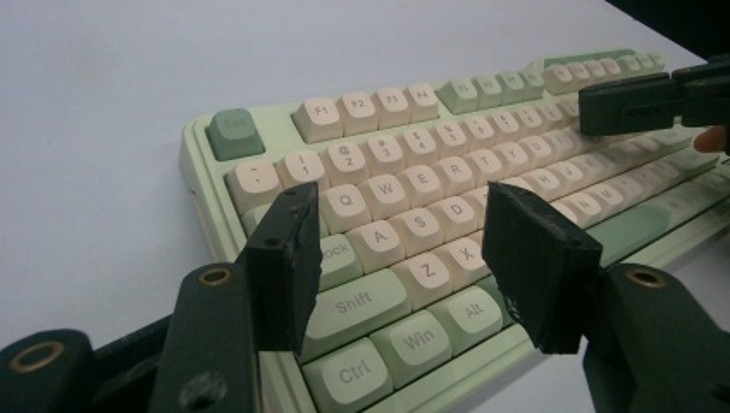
Point to the Esc key, then give the depth in cm.
Answer:
(x=233, y=133), 14.3 centimetres
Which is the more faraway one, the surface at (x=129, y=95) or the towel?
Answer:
I don't see any towel in this image.
What depth does the camera see the surface at (x=74, y=284) at?
Answer:
I'd estimate 13.3 centimetres.
I want to know how far the surface at (x=605, y=167) is from the surface at (x=154, y=105).
Answer:
Just about 24.2 centimetres.
